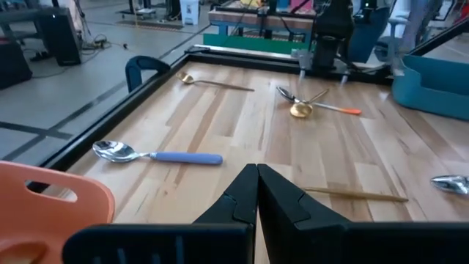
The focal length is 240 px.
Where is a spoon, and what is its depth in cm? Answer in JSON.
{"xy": [118, 152], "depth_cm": 30.6}
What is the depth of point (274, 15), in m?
1.60
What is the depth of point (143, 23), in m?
4.92
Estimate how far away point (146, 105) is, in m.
0.44
